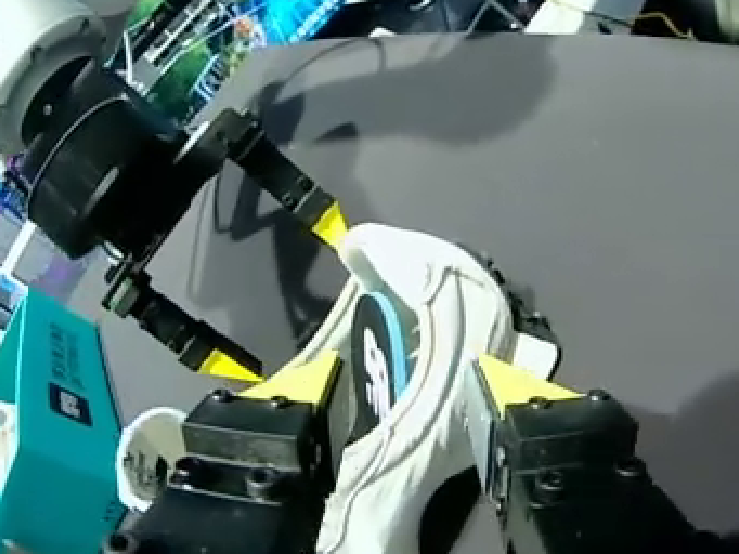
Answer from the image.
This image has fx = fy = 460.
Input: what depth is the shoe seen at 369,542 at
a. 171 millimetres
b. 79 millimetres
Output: a
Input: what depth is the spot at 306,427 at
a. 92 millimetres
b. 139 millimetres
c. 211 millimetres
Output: a
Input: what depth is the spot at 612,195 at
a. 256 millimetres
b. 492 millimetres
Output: a
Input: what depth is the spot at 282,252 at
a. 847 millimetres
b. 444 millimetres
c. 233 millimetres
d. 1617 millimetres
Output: b
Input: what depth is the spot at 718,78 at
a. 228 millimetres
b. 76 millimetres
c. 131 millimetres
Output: a
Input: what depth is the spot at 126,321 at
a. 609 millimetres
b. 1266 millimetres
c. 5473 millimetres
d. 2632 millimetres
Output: a
